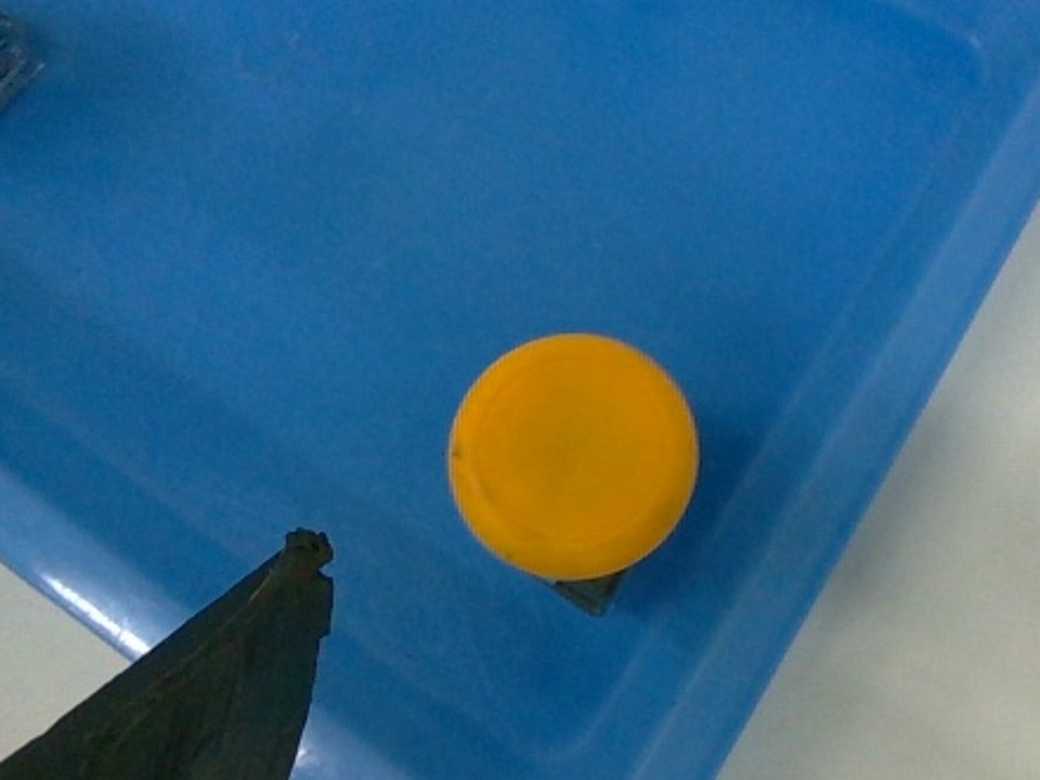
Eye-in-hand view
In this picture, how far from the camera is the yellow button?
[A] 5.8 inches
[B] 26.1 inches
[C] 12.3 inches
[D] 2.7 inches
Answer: [A]
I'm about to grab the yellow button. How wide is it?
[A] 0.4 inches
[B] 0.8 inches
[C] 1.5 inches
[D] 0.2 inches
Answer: [C]
